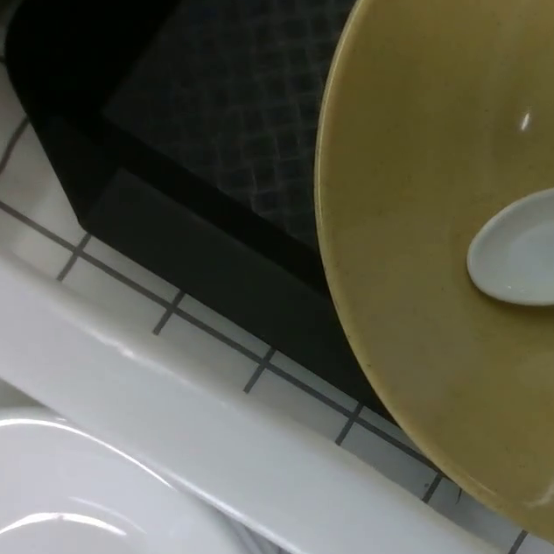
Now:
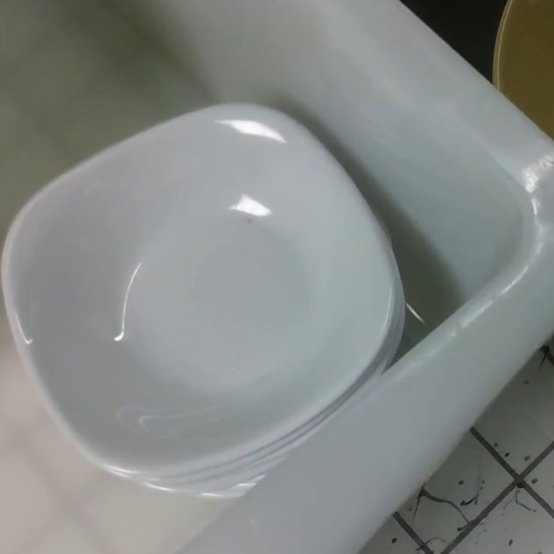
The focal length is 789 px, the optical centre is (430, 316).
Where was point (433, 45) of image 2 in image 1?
[241, 429]
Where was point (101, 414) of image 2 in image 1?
out of view
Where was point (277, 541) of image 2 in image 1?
out of view
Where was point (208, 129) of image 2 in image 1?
out of view
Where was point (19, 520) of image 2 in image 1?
out of view
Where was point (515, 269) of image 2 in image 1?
out of view
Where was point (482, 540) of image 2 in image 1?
out of view
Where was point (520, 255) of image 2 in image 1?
out of view
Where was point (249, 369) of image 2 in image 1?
out of view
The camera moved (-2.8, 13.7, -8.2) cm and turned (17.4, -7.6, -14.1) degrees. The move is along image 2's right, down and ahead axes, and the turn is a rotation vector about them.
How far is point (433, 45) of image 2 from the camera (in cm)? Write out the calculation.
In image 1: (241, 429)
Lens distortion: small
Without the rotation = (241, 429) rotated by (-17.4, 7.6, 14.1) degrees = (284, 642)
Shift in y = 642 - 45 = 597 px
Pixels from centre = 642 - 316 = 326 px
Depth = (focal length * move down - pixels from centre * move ahead) / shift = (789 * 13.7 - 326 * (-8.2)) / 597 = (10809.3 - (-2673.2)) / 597 = 13482.5 / 597 = 22.6 cm
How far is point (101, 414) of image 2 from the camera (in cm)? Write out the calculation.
In image 1: out of view, so can't triangulate
Depth by eye: about 25.3 cm
